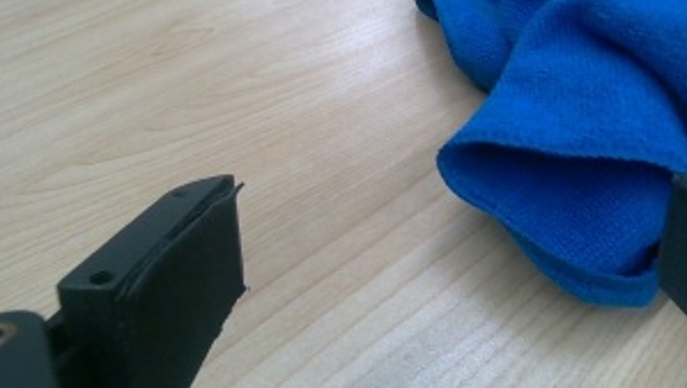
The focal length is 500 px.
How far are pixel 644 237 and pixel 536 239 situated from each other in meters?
0.030

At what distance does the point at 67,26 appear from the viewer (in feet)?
0.951

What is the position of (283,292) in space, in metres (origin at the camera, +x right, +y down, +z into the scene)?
(-0.019, 0.033, 0.172)

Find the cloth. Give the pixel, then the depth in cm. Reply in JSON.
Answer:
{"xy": [644, 67], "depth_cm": 14.0}

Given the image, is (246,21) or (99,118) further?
(246,21)

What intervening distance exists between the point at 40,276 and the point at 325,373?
0.363ft

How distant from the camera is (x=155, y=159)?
0.715 ft

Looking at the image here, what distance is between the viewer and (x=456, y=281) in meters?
0.165

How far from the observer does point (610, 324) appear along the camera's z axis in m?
0.149

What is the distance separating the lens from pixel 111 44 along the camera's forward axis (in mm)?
274

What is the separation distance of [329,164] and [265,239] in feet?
0.133

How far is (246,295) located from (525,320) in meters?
0.091

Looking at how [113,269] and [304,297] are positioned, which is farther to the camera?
[304,297]

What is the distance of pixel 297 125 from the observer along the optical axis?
0.219m

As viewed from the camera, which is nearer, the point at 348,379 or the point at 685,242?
the point at 685,242

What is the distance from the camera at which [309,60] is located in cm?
24.5

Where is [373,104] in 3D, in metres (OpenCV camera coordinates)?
(0.014, -0.040, 0.221)

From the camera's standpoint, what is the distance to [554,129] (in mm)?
135
